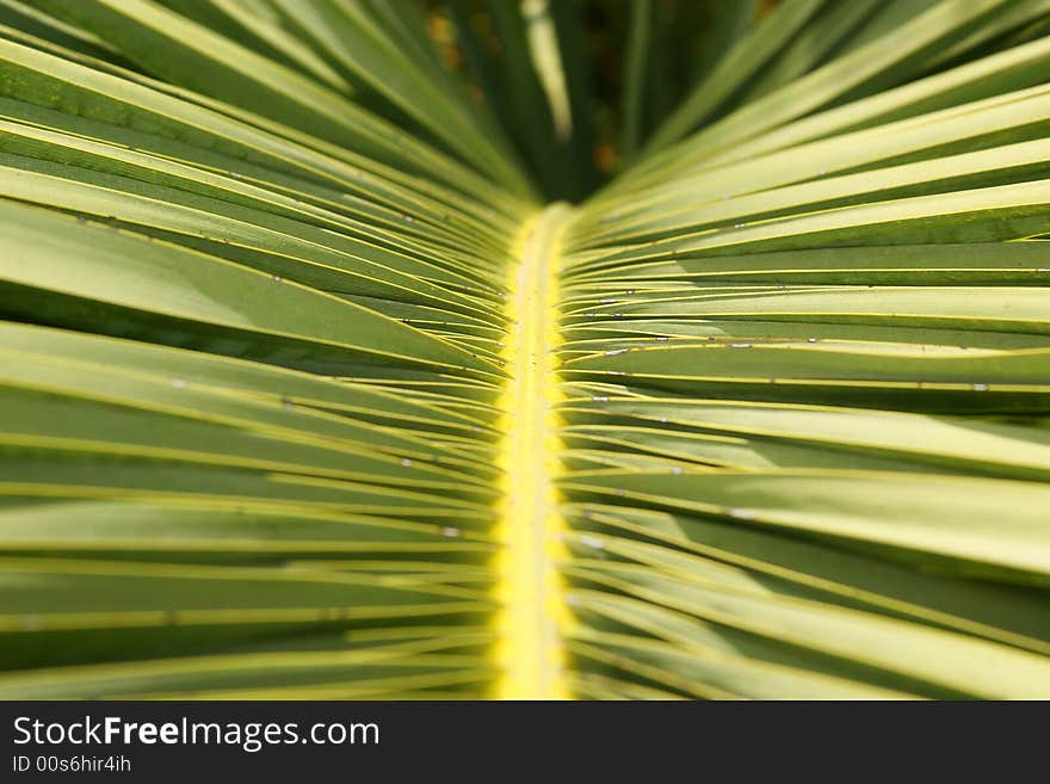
1. Width of the yellow central rib please. Report lengths in meters. Number only.
0.012
